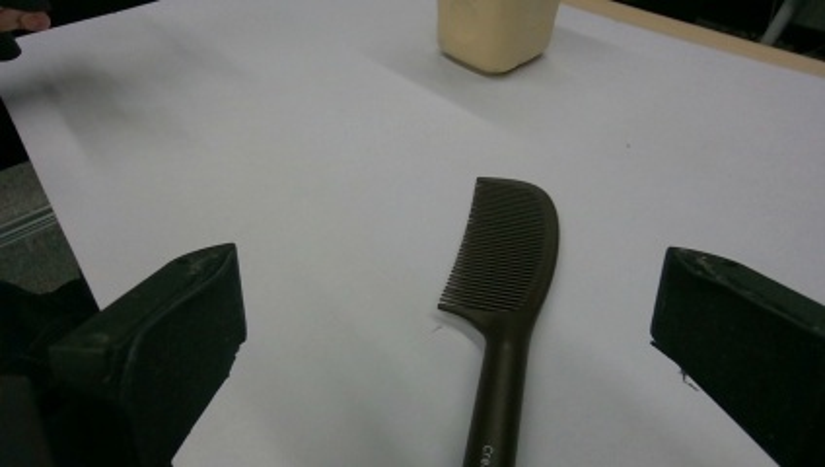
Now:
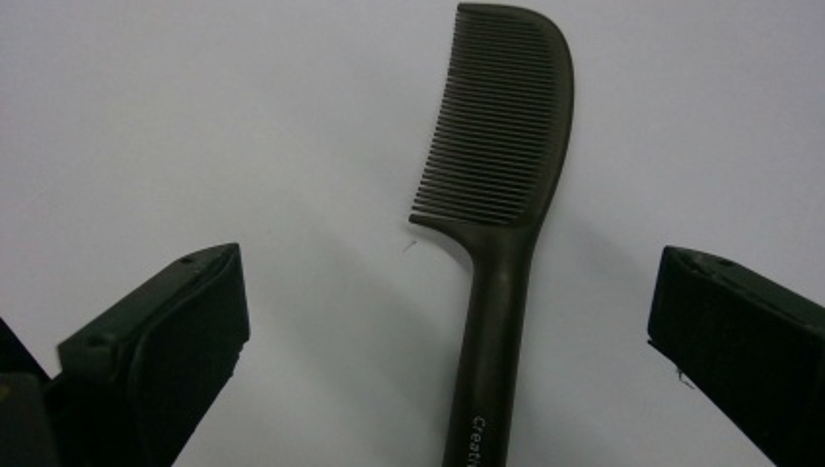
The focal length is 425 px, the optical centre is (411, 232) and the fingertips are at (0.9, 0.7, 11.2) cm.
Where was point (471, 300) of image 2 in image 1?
[482, 364]
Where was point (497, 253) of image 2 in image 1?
[502, 329]
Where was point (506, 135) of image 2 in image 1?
[510, 255]
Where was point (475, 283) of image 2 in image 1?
[486, 353]
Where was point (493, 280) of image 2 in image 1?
[499, 347]
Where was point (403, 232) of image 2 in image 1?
[432, 319]
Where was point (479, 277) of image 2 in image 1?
[488, 346]
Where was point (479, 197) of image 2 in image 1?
[489, 294]
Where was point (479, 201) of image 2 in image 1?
[489, 296]
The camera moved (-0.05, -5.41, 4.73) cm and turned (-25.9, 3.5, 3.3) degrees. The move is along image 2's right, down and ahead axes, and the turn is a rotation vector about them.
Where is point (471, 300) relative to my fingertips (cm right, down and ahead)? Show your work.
In image 1: (482, 364)
Lens distortion: small
Without the rotation = (482, 364) rotated by (25.9, -3.5, -3.3) degrees = (455, 164)
Shift in y = 164 - 300 = -136 px
Pixels from centre = 164 - 232 = -68 px
Depth = (focal length × move down - pixels from centre × move ahead) / shift = (425 × (-5.41) - (-68) × 4.73) / (-136) = (-2299.25 - (-321.64)) / (-136) = -1977.61 / (-136) = 14.5 cm
Right of the camera = (x - centre x) × depth / focal length = (471 - 411) × 14.5 / 425 = 2.0 cm
Down from the camera = (y - centre y) × depth / focal length = (300 - 232) × 14.5 / 425 = 2.3 cm
Offset = (right, down, depth) - fingertips = (2.0, 2.3, 14.5) - (0.9, 0.7, 11.2) = (1.1, 1.6, 3.3) cm
Between the fingers? no
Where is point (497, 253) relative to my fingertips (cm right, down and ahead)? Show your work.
In image 1: (502, 329)
Lens distortion: small
Without the rotation = (502, 329) rotated by (25.9, -3.5, -3.3) degrees = (475, 129)
Shift in y = 129 - 253 = -124 px
Pixels from centre = 129 - 232 = -103 px
Depth = (focal length × move down - pixels from centre × move ahead) / shift = (425 × (-5.41) - (-103) × 4.73) / (-124) = (-2299.25 - (-487.19)) / (-124) = -1812.06 / (-124) = 14.6 cm
Right of the camera = (x - centre x) × depth / focal length = (497 - 411) × 14.6 / 425 = 3.0 cm
Down from the camera = (y - centre y) × depth / focal length = (253 - 232) × 14.6 / 425 = 0.7 cm
Offset = (right, down, depth) - fingertips = (3.0, 0.7, 14.6) - (0.9, 0.7, 11.2) = (2.1, 0.0, 3.4) cm
Between the fingers? no
